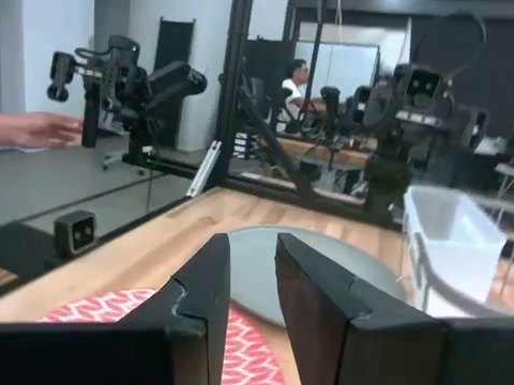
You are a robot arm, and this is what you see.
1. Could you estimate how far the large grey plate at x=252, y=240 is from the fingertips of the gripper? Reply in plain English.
Distance from the fingertips to the large grey plate at x=252, y=240: 44.7 cm.
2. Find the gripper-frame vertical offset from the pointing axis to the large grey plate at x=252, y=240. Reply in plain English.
The up/down move of the end effector in its own frame that lines it up with the large grey plate at x=252, y=240 is 21.2 cm down.
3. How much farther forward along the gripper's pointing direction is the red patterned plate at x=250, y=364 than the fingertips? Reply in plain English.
Depth-wise, along the approach, the red patterned plate at x=250, y=364 lies in front of the fingers by 11.3 cm.
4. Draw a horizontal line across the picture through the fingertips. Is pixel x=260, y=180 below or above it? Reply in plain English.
Pixel x=260, y=180 appears above the fingertips in the picture.
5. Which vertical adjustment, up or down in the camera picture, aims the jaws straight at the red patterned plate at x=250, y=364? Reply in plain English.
To be aimed dead at the red patterned plate at x=250, y=364, I should move in my camera view down.
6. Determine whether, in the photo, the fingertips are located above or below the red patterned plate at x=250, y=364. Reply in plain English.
The fingertips appear above the red patterned plate at x=250, y=364 in the photo.
